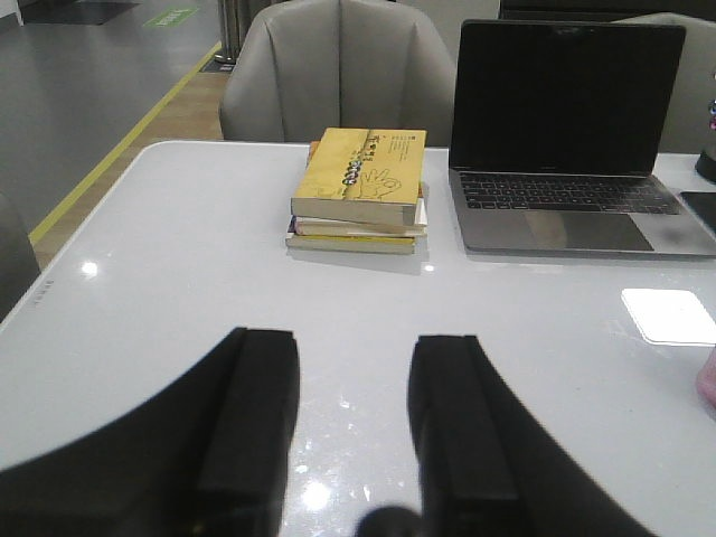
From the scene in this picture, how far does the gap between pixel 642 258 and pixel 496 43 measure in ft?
1.106

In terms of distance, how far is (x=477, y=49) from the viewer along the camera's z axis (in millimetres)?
747

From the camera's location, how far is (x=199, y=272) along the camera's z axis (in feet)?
2.015

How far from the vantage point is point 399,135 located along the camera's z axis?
76.8 cm

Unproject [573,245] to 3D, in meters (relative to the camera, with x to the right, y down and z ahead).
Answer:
(0.255, 0.002, 0.655)

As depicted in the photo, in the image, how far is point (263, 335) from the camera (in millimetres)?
111

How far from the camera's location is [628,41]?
2.421ft

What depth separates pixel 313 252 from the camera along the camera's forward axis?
2.134 ft

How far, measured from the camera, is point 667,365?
51.0 cm

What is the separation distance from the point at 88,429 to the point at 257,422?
16.92 inches

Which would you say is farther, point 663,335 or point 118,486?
point 663,335

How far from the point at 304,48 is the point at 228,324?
720 mm

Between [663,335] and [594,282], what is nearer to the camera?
[663,335]

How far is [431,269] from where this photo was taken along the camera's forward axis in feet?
2.055

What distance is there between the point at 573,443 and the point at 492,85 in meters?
0.501

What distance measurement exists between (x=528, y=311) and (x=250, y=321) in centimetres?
28.5

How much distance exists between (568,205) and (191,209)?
1.638 feet

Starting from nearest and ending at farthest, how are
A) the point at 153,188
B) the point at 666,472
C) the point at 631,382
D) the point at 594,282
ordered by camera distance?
the point at 666,472 < the point at 631,382 < the point at 594,282 < the point at 153,188

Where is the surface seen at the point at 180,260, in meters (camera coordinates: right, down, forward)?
(-0.205, 0.019, 0.633)

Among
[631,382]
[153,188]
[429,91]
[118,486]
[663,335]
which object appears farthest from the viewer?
[429,91]

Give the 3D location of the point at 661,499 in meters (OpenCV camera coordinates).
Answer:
(0.220, 0.186, 0.402)

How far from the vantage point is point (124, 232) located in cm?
67.5

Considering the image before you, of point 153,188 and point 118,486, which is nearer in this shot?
point 118,486
